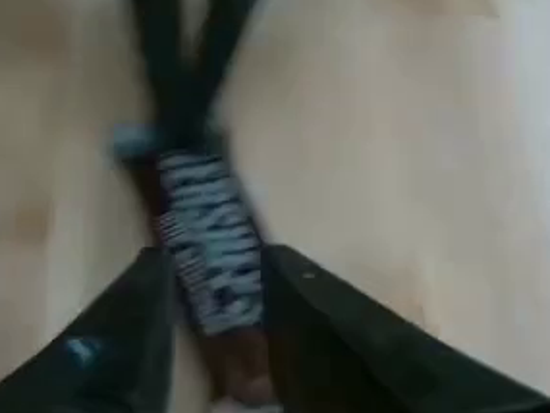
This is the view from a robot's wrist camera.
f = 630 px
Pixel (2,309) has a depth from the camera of 13.3 centimetres.
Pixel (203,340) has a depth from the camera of 13.7 centimetres.
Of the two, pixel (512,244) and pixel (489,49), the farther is pixel (489,49).
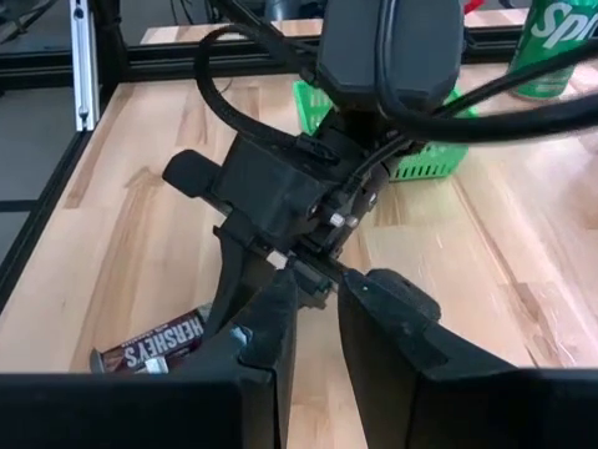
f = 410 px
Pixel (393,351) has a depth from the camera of 7.0 centimetres.
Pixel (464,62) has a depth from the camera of 53.4 centimetres.
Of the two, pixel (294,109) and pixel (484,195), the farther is pixel (294,109).
